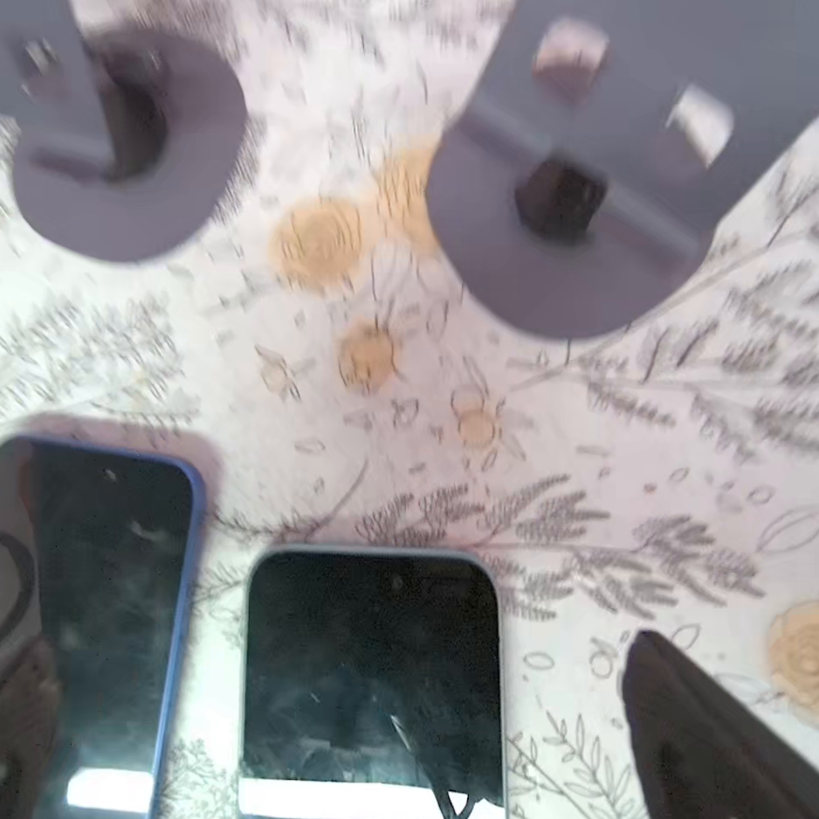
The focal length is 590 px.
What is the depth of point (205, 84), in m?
0.207
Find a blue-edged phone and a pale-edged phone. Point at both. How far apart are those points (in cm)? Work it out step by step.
Blue-edged phone: pixel (93, 596), depth ≈ 17.5 cm
Pale-edged phone: pixel (368, 688), depth ≈ 16.5 cm
Offset across the image ≈ 8.4 cm
Depth offset = 17.5 - 16.5 = 1.0 cm
Total distance = sqrt(offset across the image^2 + depth offset^2) = sqrt(8.4^2 + 1.0^2) = 8.5 cm
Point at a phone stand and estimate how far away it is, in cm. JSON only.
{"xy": [645, 97], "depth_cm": 11.8}
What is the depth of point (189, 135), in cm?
20.4
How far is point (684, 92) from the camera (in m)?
0.114
